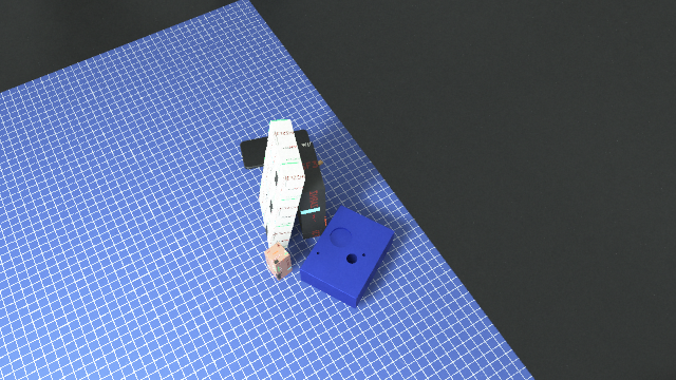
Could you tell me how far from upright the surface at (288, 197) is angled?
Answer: Roughly 0°
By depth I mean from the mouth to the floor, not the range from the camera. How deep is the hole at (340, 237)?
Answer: Roughly 0.006 meters
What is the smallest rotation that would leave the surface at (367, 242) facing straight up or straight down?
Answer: Roughly 0°
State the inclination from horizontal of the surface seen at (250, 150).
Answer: Roughly 0°
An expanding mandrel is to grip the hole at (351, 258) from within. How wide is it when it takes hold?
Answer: Roughly 0.021 meters
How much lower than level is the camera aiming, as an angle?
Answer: Roughly 59°
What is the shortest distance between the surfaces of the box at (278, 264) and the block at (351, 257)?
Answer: Roughly 0.025 meters
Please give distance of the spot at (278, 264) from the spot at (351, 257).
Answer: Roughly 0.145 meters
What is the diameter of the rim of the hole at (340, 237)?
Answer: Roughly 0.043 meters
